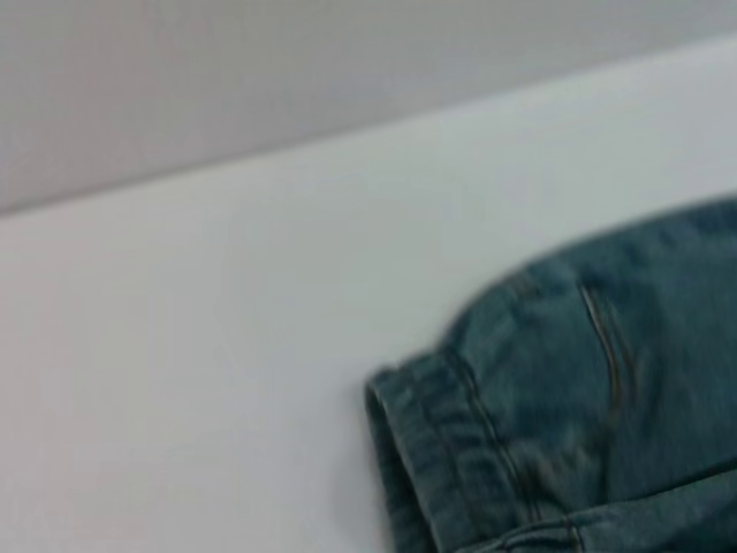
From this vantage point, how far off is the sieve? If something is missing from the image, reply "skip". skip
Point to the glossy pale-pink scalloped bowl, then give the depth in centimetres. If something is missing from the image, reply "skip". skip
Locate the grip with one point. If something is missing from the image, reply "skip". skip
